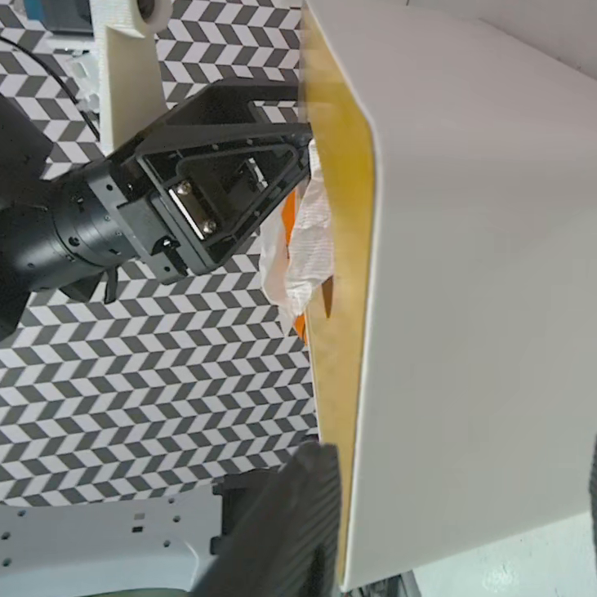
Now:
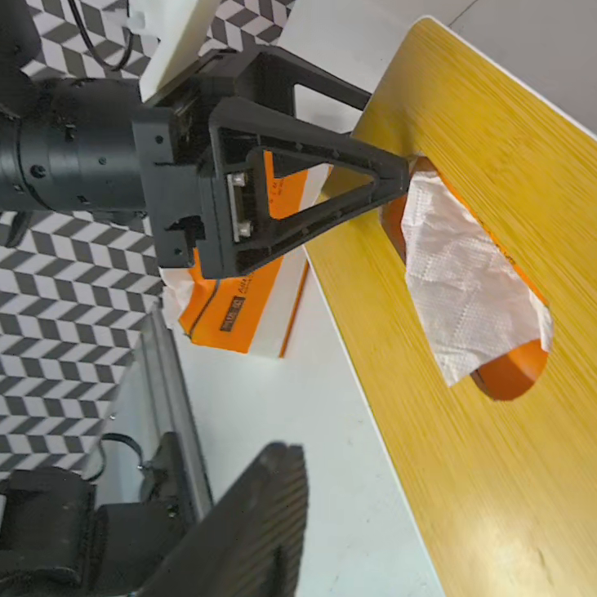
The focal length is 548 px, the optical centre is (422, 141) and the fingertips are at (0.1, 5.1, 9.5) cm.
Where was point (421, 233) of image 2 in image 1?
[311, 188]
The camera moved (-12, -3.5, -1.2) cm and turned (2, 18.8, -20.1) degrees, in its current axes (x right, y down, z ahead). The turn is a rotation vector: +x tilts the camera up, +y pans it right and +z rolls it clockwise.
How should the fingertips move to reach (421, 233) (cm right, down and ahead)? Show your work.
In image 1: (311, 188)
Lens distortion: small
With the camera's turn undone = (311, 188) rotated by (-2, -18.8, 20.1) degrees = (91, 134)
Disparity in x = 91 - 421 = -330 px
Pixels from centre = 91 - 422 = -331 px
Depth = (focal length × move right - pixels from centre × move ahead) / disparity = (548 × (-12) - (-331) × (-1.2)) / (-330) = (-6576 - 397.2) / (-330) = -6973.2 / (-330) = 21.1 cm
Right of the camera ≈ -0.1 cm
Down from the camera ≈ 3.3 cm
From the fingertips = (right, down, depth) - fingertips = (-0.1, 3.3, 21.1) - (0.1, 5.1, 9.5) = (-0.2, -1.8, 11.6) cm
If I closed now, would that point be between the fingertips? no
